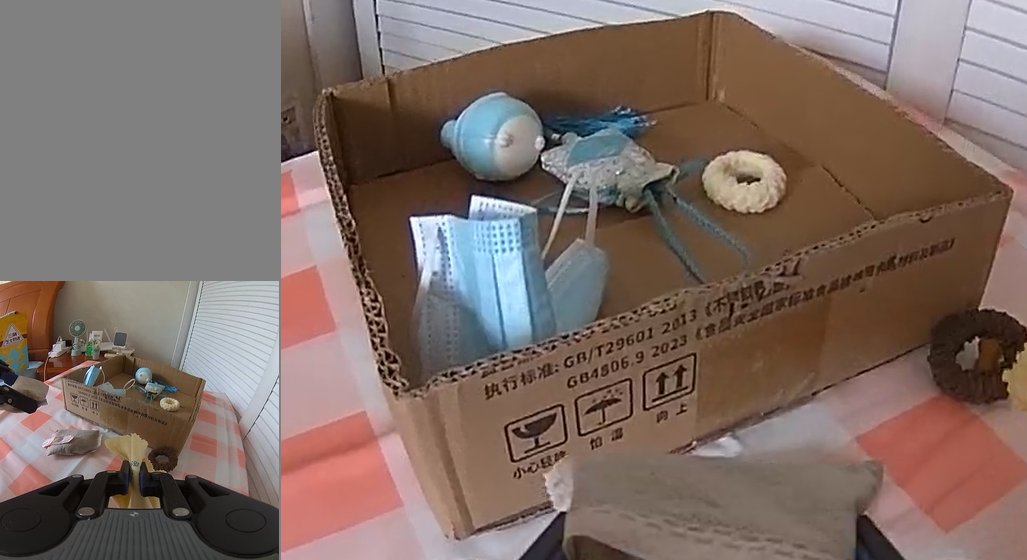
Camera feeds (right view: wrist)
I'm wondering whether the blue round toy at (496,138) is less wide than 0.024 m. no
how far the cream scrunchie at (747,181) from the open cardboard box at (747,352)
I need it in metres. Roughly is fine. 0.16
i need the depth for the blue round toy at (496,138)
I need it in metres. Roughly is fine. 0.39
